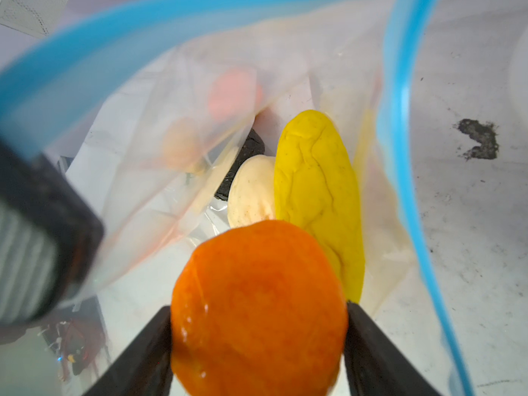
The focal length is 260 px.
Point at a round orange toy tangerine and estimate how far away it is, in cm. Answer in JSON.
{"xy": [259, 318], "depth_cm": 7.3}
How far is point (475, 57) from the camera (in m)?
0.191
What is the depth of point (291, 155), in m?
0.154
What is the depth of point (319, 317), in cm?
7.5
